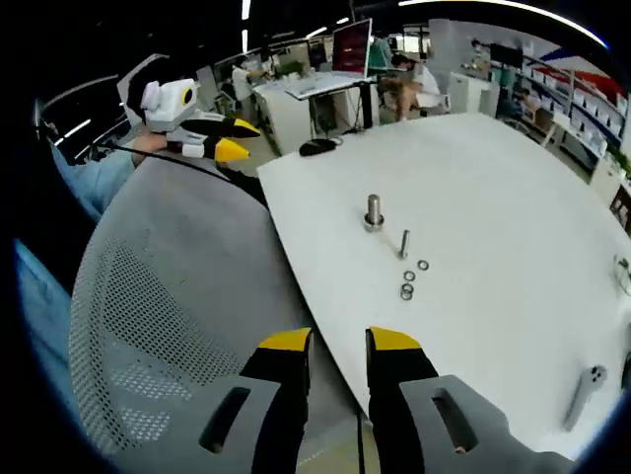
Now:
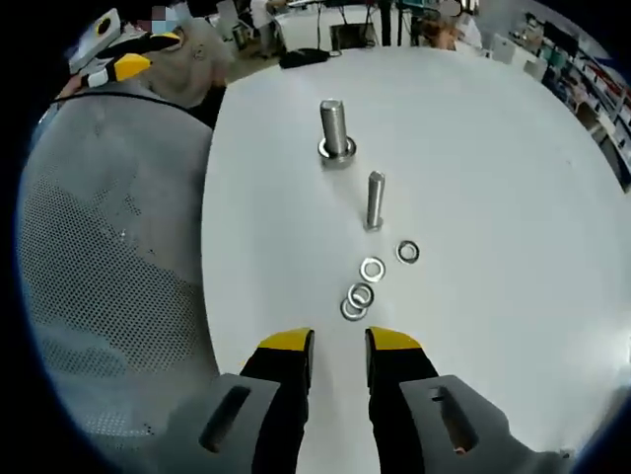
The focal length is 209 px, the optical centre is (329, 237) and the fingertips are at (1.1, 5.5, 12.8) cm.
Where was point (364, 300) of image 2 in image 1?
[402, 304]
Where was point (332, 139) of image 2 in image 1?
[373, 215]
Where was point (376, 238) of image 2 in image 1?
[405, 261]
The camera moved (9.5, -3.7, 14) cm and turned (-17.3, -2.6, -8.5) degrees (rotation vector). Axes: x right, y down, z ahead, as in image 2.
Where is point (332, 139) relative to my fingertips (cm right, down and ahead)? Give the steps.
Same point in image 1: (373, 215)
Lens distortion: small
With the camera's turn undone = (373, 215) rotated by (17.3, 2.6, 8.5) degrees = (395, 155)
Disparity in x = 395 - 332 = 63 px
Pixels from centre = 395 - 329 = 66 px
Depth = (focal length × move right - pixels from centre × move ahead) / disparity = (209 × 9.5 - 66 × 14) / 63 = (1985.5 - 924) / 63 = 1061.5 / 63 = 16.8 cm
Right of the camera ≈ 0.3 cm
Down from the camera ≈ -8.6 cm
From the fingertips = (right, down, depth) - fingertips = (0.3, -8.6, 16.8) - (1.1, 5.5, 12.8) = (-0.8, -14.1, 4.0) cm
Would the fingertips close on that exact spot? no
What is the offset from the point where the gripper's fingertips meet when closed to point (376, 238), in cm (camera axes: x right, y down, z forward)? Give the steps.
Same point in image 1: (405, 261)
Lens distortion: too large to triangulate
Depth ≈ 16.5 cm
Right of the camera = (x - centre x) × depth / focal length = (376 - 329) × 16.5 / 209 = 3.7 cm
Down from the camera = (y - centre y) × depth / focal length = (238 - 237) × 16.5 / 209 = 0.1 cm
From the fingertips = (right, down, depth) - fingertips = (3.7, 0.1, 16.5) - (1.1, 5.5, 12.8) = (2.6, -5.4, 3.7) cm
Would the fingertips close on that exact spot? no
